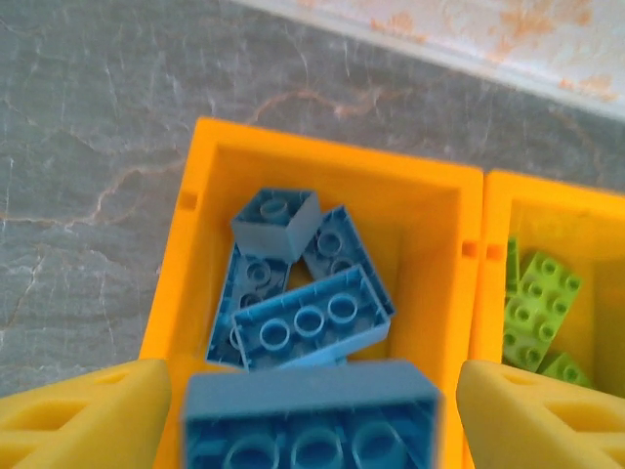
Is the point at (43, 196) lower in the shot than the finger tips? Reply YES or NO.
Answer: NO.
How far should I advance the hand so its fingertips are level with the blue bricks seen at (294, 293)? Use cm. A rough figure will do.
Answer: 7cm or so.
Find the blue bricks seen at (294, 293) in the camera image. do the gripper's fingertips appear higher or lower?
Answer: The gripper's fingertips are lower in the camera image.
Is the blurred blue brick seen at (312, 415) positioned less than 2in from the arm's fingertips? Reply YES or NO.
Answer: YES
